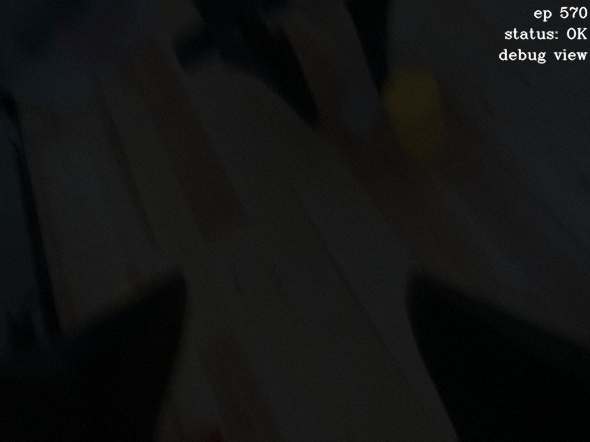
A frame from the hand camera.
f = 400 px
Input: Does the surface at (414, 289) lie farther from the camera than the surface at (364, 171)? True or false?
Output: false
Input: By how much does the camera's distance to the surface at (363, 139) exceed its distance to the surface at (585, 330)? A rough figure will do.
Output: 8 centimetres
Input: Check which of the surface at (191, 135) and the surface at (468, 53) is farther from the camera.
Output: the surface at (191, 135)
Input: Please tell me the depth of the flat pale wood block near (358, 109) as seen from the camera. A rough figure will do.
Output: 30 centimetres
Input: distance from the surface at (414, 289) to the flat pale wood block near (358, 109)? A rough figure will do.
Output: 22 centimetres
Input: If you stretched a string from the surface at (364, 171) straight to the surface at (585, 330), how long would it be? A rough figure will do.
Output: 16 centimetres
